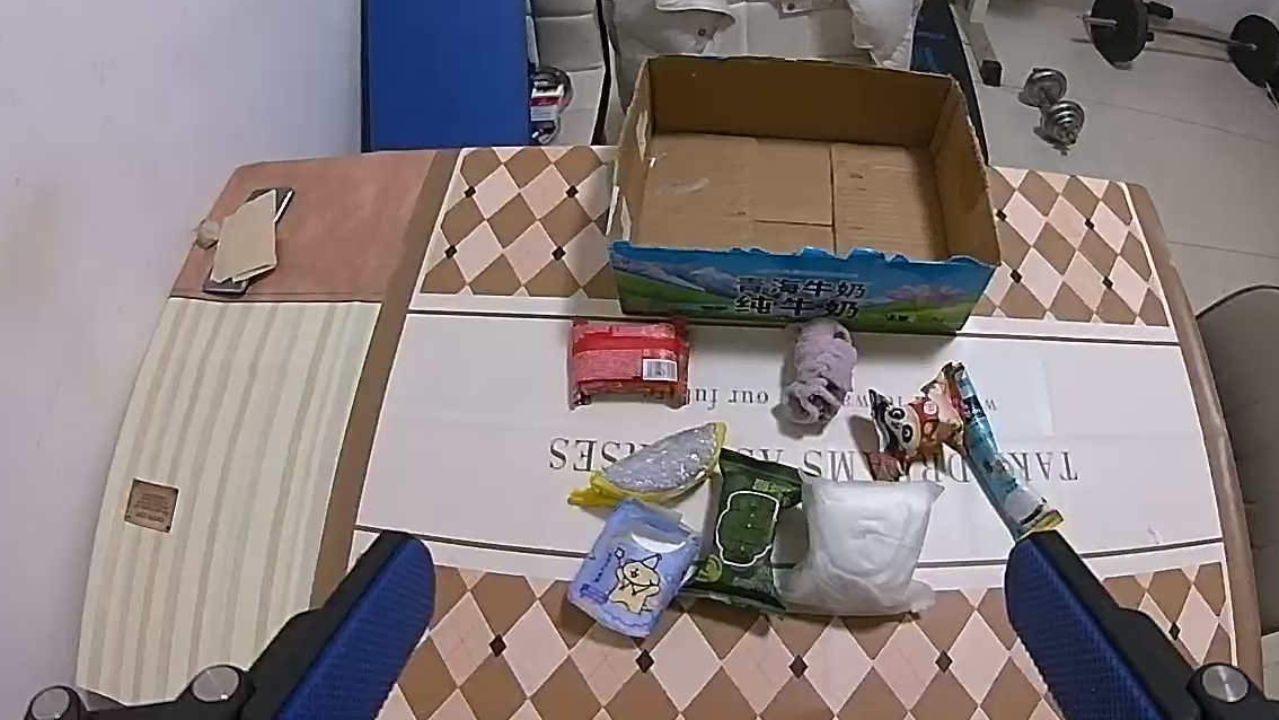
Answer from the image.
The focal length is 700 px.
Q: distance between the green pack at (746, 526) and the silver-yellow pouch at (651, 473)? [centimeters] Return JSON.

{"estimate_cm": 8.9}

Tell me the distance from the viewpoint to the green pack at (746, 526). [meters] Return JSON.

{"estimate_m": 0.515}

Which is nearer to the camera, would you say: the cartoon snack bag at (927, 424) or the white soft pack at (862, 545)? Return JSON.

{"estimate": "white soft pack"}

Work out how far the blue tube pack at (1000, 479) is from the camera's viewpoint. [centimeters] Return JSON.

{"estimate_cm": 55.0}

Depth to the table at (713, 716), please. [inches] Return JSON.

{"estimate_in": 17.9}

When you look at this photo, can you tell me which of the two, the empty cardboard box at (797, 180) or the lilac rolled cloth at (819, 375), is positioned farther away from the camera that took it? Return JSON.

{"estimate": "empty cardboard box"}

